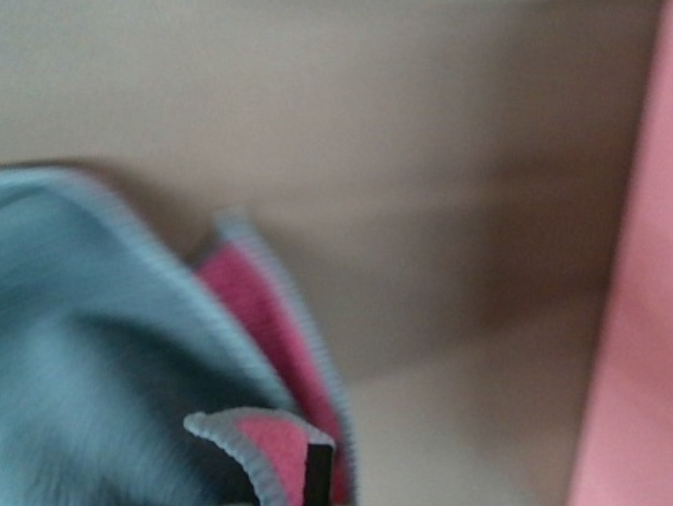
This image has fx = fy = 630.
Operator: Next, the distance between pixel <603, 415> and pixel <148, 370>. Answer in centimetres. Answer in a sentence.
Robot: The 3D distance between pixel <603, 415> and pixel <148, 370> comes to 19 cm.
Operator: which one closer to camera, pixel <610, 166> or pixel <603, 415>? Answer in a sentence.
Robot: Of the two, pixel <610, 166> and pixel <603, 415>, the one nearest the camera is pixel <610, 166>.
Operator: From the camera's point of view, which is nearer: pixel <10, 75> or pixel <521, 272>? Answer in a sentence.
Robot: The nearer to the camera, of pixel <10, 75> and pixel <521, 272>, is pixel <10, 75>.
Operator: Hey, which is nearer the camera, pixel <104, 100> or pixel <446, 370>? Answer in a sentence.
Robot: Pixel <104, 100> and pixel <446, 370> differ in depth, and the closer of them is pixel <104, 100>.
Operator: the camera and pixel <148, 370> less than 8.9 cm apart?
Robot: no
